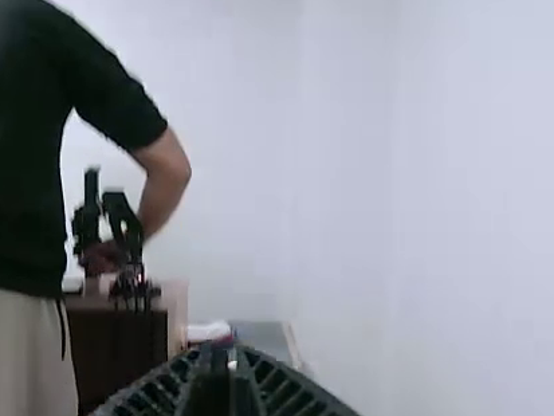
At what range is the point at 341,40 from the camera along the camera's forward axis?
1578 millimetres

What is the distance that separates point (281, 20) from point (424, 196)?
932mm

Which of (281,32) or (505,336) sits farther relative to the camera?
(281,32)

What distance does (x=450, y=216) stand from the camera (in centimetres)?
105.3

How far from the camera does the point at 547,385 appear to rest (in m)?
0.795

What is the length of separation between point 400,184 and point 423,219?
12.2cm

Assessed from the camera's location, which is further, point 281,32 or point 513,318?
point 281,32

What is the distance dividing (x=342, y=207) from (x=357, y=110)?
0.246 meters

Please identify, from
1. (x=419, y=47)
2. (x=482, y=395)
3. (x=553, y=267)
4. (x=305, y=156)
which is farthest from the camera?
(x=305, y=156)

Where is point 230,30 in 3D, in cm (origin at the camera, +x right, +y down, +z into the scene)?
(-14.2, -53.6, 188.1)

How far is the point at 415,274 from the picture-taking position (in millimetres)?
1171

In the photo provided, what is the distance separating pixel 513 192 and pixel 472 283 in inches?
6.88

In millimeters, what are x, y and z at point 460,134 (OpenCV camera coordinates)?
(305, -121, 1028)

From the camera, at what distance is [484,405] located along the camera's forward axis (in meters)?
0.937

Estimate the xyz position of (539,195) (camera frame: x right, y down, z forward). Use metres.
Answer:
(0.352, -0.016, 0.826)

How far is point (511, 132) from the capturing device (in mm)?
895

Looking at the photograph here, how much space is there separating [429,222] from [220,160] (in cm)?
91.5

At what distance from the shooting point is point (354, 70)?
1.485m

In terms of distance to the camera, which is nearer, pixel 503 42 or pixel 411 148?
pixel 503 42

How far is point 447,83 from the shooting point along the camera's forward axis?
1.077 m

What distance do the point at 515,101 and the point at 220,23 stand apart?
1191 mm

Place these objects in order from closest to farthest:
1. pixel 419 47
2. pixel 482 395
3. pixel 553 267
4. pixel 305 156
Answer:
pixel 553 267
pixel 482 395
pixel 419 47
pixel 305 156

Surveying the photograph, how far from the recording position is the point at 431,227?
111.6 centimetres
